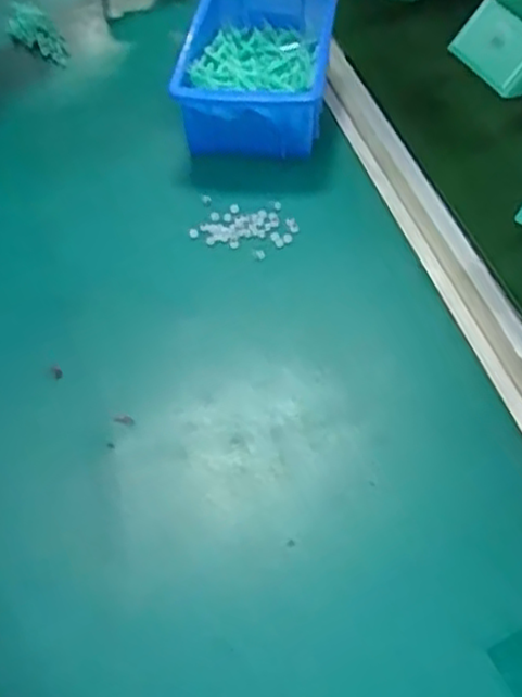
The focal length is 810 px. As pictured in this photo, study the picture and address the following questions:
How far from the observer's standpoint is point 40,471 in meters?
0.39

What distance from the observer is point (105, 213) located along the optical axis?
1.705 feet

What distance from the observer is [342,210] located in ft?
1.64

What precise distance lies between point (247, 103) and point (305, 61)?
0.07 metres

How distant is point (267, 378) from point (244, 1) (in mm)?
322

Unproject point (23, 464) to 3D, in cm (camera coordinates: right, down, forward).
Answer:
(-11.3, 5.5, 39.1)

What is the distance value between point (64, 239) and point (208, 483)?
0.20 meters

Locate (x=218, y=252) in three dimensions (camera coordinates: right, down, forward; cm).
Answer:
(-2.6, -5.8, 48.6)

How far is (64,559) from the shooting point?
36.6cm

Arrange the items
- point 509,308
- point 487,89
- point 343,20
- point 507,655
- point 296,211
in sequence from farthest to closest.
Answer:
point 343,20
point 487,89
point 296,211
point 509,308
point 507,655

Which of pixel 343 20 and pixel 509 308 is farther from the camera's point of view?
pixel 343 20

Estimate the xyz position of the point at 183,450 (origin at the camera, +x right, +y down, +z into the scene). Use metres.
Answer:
(-0.037, 0.049, 0.394)

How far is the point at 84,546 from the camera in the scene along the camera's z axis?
37.0 cm

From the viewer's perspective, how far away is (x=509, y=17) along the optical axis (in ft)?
1.83

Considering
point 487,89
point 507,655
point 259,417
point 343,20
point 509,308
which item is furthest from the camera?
point 343,20

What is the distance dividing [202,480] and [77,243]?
0.613ft

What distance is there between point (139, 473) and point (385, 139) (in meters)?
0.29

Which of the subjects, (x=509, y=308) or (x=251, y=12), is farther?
(x=251, y=12)

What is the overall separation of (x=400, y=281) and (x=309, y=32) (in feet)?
0.74

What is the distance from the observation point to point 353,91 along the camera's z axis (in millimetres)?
593

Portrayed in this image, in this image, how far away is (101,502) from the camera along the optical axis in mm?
380

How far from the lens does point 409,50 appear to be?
2.030 feet

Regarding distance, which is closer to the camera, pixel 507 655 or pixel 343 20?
pixel 507 655
